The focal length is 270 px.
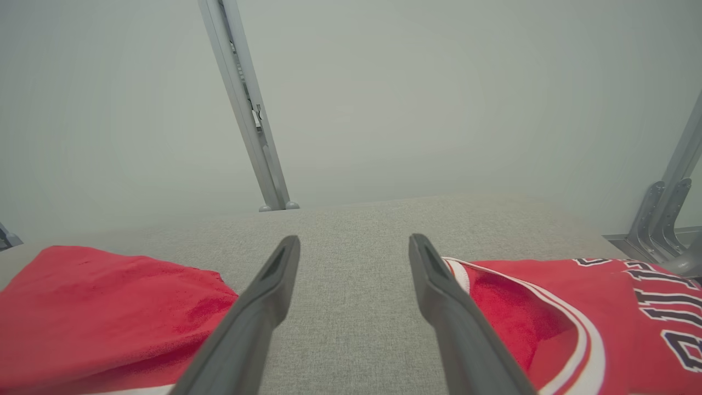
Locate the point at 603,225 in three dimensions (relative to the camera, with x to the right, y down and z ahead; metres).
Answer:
(0.686, 0.021, 0.716)

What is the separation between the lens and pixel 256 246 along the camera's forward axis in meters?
0.358

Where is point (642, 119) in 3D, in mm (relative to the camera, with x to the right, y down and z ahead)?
(651, -221, 573)

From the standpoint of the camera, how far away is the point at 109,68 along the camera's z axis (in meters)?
0.608

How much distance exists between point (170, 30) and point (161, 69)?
0.289ft

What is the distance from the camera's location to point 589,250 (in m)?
0.293

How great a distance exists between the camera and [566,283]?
0.204 meters

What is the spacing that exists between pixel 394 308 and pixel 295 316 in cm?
9.1

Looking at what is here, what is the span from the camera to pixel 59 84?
62.9cm

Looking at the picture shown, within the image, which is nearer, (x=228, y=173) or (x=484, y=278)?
(x=484, y=278)

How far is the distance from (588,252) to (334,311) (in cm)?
28.3

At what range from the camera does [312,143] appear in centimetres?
68.2

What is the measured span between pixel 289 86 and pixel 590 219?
2.781 ft

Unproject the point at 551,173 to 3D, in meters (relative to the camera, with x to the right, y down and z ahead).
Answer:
(0.495, -0.112, 0.661)

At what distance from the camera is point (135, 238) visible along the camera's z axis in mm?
434

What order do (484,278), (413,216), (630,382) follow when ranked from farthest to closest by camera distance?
1. (413,216)
2. (484,278)
3. (630,382)

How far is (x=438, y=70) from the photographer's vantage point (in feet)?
1.886

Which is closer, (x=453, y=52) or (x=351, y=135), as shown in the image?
(x=453, y=52)

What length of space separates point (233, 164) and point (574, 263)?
0.722 m

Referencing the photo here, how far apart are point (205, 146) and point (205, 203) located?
173 millimetres

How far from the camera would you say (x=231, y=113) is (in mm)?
648

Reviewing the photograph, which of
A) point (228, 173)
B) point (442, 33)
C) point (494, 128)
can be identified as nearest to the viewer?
point (442, 33)
